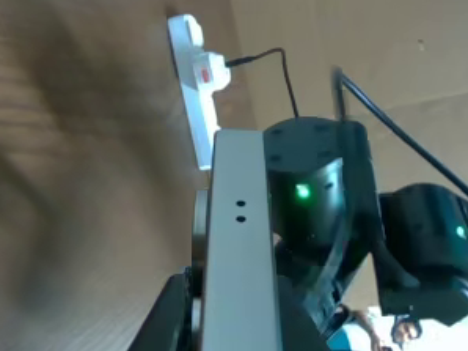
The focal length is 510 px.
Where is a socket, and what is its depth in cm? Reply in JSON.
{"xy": [197, 87], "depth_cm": 66.8}
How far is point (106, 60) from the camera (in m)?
0.488
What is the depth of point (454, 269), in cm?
29.9
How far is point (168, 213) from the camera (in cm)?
56.2
